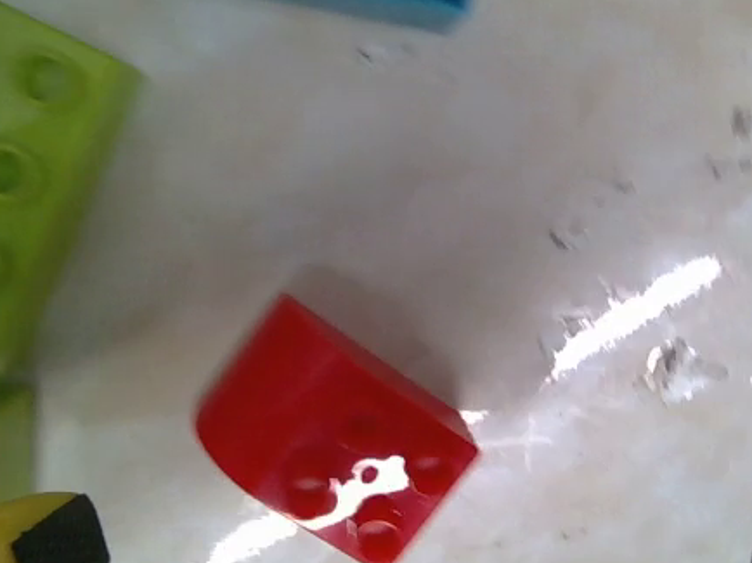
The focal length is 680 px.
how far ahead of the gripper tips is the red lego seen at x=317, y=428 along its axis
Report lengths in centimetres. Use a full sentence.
The fingertips would draw even with the red lego seen at x=317, y=428 after a forward move of 3.1 centimetres.
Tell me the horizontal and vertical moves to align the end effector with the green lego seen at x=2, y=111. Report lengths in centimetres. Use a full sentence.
Depth aside, aligning with the green lego seen at x=2, y=111 needs a move of 6.8 centimetres left and 4.9 centimetres up.
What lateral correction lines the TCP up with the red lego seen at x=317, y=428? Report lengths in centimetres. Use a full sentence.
The horizontal offset in the image from the tool tip to the red lego seen at x=317, y=428 is 2.0 centimetres left.
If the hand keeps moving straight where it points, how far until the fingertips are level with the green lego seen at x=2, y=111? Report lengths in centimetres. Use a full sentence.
Depth-wise, along the approach, the green lego seen at x=2, y=111 lies in front of the fingers by 4.0 centimetres.
